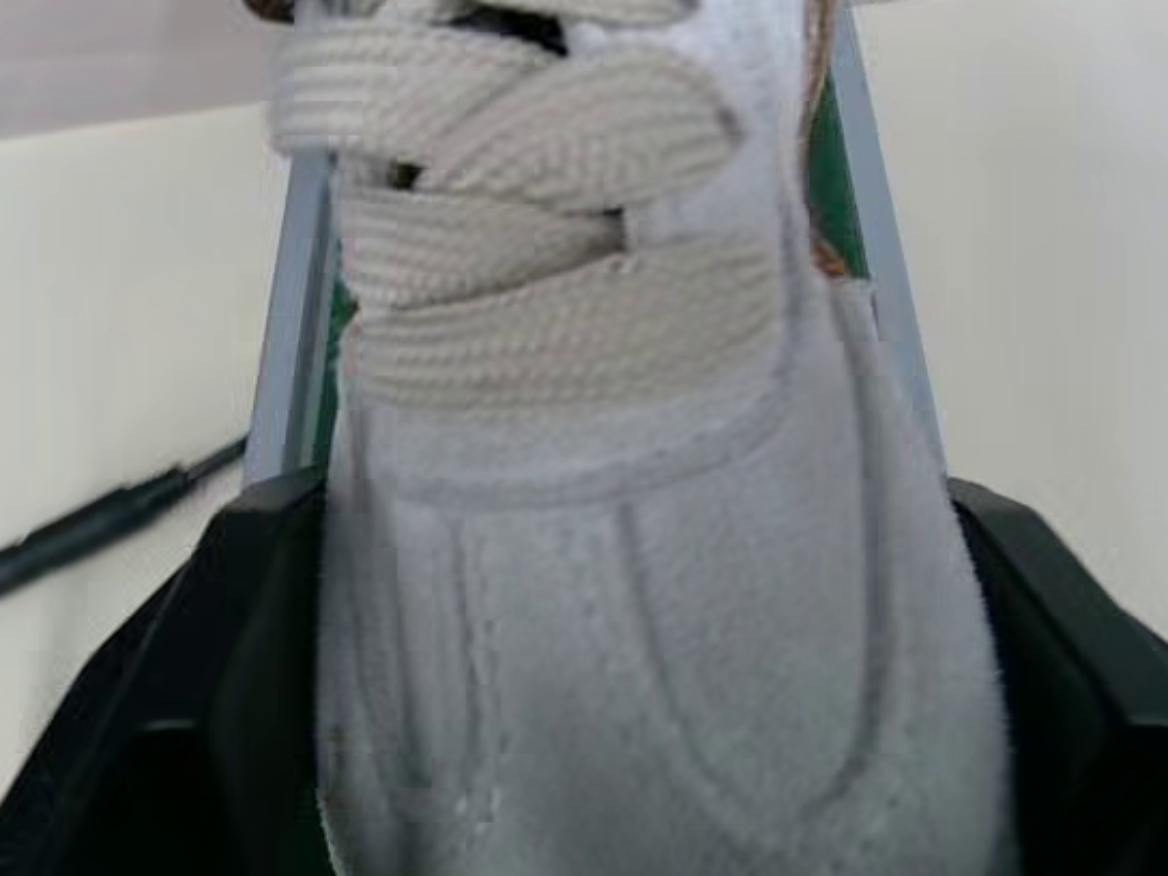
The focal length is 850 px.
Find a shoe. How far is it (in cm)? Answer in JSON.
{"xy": [623, 576], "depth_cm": 6.3}
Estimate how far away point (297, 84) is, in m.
0.067
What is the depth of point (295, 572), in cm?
7.6
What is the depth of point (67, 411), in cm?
20.6
